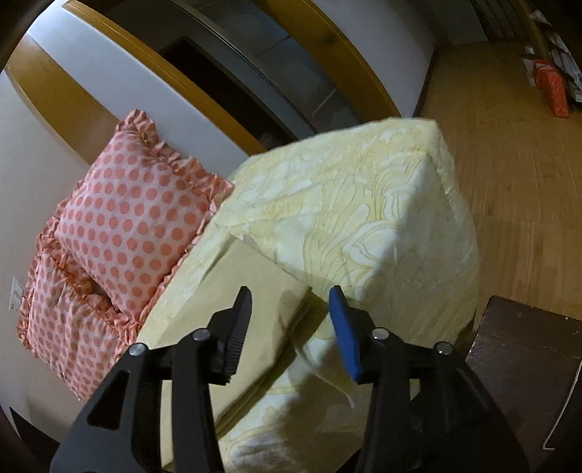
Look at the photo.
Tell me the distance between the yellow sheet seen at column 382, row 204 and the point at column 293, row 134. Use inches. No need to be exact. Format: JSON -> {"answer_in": 47}
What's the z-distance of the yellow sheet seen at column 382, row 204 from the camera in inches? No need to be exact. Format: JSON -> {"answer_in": 6}
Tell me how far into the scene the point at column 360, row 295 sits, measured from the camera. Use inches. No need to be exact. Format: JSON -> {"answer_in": 5}
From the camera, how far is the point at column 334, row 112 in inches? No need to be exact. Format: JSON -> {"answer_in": 49}
